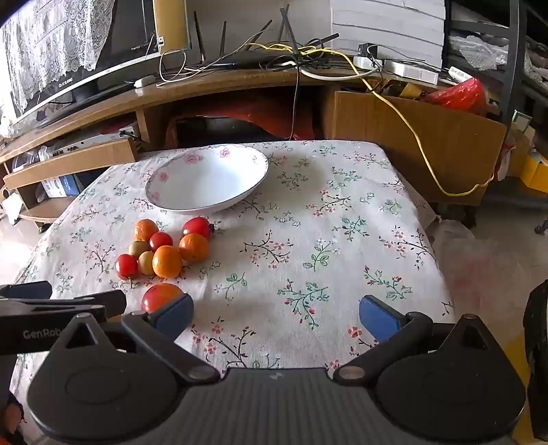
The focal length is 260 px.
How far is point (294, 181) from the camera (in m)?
0.375
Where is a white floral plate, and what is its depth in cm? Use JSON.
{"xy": [206, 179], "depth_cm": 38.7}
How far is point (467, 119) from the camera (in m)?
0.384
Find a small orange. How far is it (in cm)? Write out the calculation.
Location: (166, 262)
Endpoints: (167, 245), (167, 278)
Span in the image = 278 - 245 = 33 px
Physical span: about 3.4 cm
Depth = focal length * physical span / span in the image = 260 * 3.4 / 33 = 26.8 cm
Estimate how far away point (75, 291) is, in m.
0.240
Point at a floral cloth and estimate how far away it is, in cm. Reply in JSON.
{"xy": [329, 230], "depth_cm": 29.2}
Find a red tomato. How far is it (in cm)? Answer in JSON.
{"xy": [160, 238], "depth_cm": 27.4}
